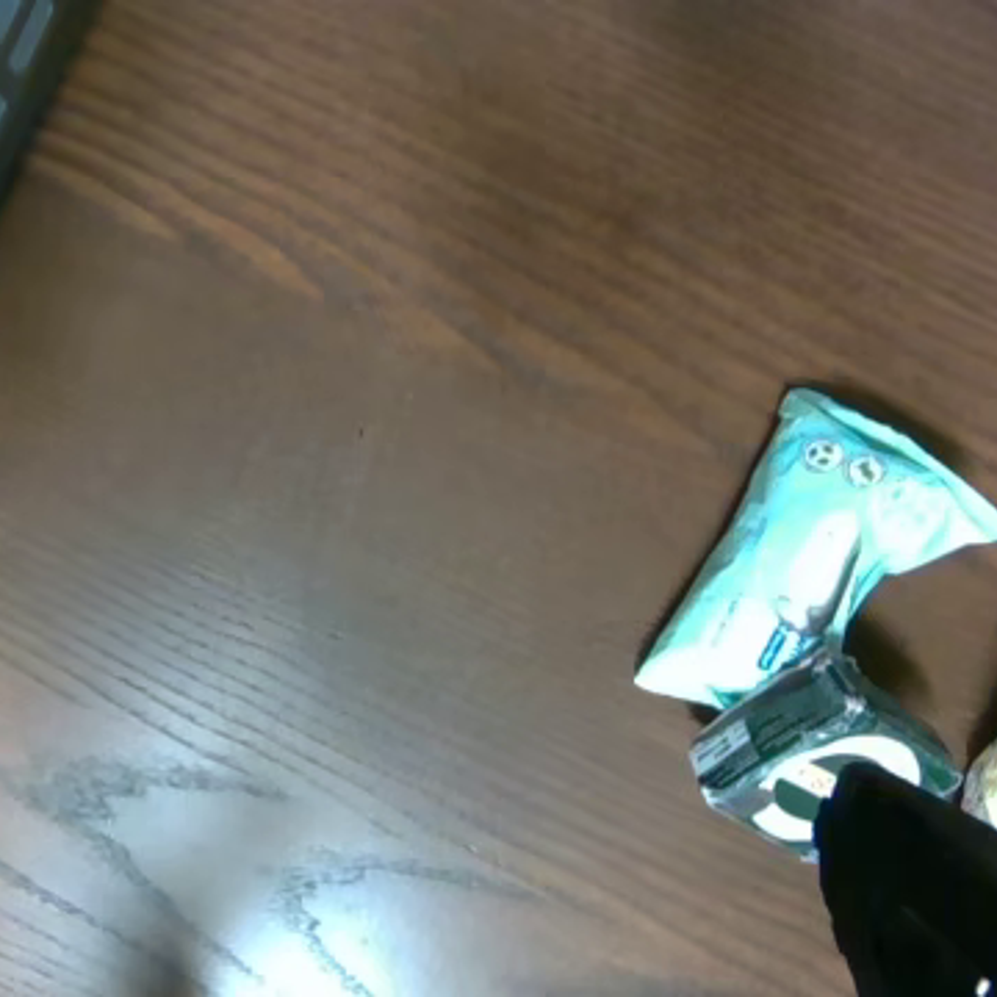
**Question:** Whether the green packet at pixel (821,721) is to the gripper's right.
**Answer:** Yes

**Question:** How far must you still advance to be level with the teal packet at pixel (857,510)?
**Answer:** Roughly 0.207 m

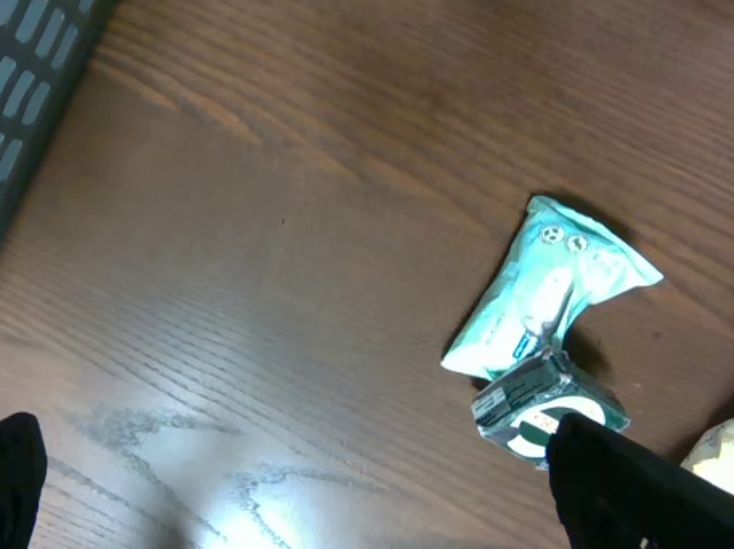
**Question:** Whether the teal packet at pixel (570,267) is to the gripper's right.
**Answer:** Yes

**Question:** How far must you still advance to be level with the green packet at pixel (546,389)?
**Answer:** Roughly 0.158 m

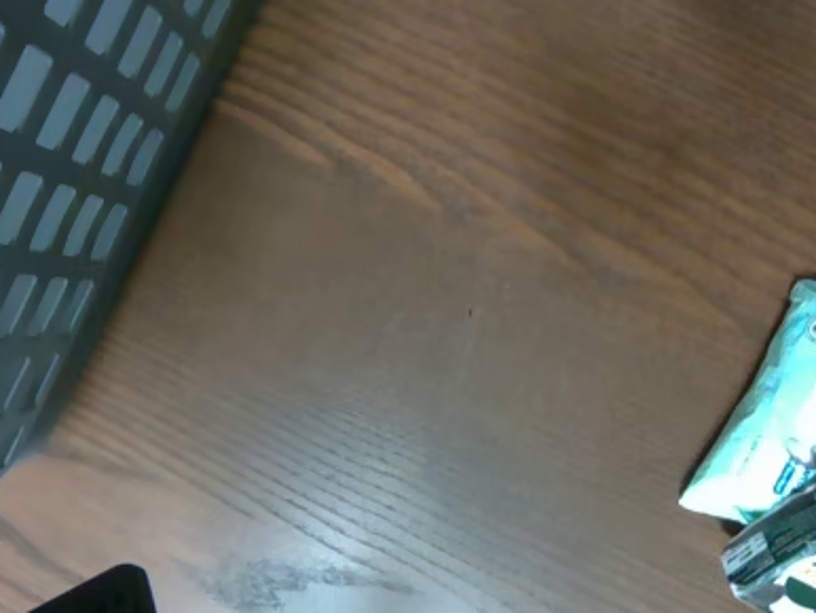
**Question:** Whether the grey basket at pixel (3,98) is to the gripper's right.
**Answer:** No

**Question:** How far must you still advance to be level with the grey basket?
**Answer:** Roughly 0.142 m

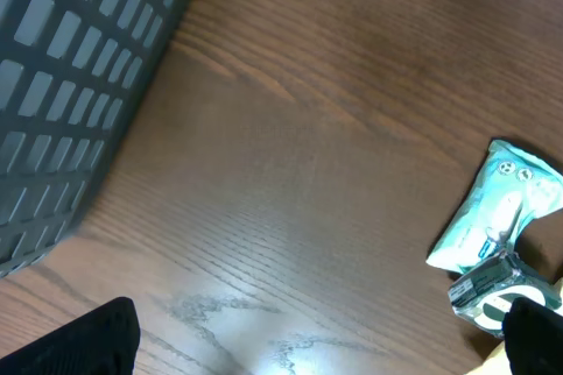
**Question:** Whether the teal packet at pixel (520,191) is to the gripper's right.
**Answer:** Yes

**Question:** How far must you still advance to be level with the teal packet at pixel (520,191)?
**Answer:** Roughly 0.207 m

